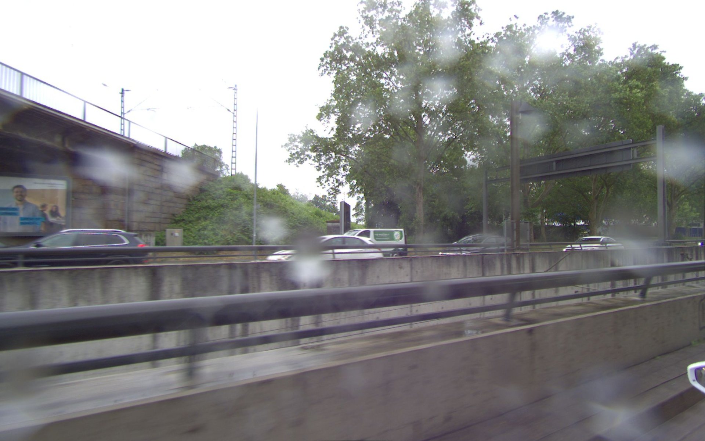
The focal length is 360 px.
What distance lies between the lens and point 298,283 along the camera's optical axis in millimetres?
10110

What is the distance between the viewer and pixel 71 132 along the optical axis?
1710 centimetres

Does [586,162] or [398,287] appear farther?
[586,162]

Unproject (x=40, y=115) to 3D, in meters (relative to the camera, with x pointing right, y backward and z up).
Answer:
(-13.25, -15.20, 4.34)

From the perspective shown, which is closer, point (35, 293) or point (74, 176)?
point (35, 293)

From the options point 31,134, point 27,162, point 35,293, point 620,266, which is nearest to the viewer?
point 35,293

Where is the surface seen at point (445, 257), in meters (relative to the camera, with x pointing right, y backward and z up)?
(3.24, -12.98, -1.19)

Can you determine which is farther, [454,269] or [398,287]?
[454,269]

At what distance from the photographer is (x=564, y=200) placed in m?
46.5

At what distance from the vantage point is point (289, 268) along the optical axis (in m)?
9.98

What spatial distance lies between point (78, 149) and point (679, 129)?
47.9 meters

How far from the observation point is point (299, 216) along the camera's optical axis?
30.8 metres

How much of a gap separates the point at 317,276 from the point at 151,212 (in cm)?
1578

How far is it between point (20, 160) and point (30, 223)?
9.56 ft

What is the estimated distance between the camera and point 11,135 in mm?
16901

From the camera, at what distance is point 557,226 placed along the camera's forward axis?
64670 mm

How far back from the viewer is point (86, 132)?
17858 mm

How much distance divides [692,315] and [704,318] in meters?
0.54

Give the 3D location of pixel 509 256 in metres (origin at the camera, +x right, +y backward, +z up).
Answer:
(6.32, -14.85, -1.31)

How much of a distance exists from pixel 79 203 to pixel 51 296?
13.4 m

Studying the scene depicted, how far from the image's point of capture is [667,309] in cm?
434

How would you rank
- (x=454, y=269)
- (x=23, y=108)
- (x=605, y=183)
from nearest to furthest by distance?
(x=454, y=269)
(x=23, y=108)
(x=605, y=183)

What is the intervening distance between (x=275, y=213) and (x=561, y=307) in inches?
760
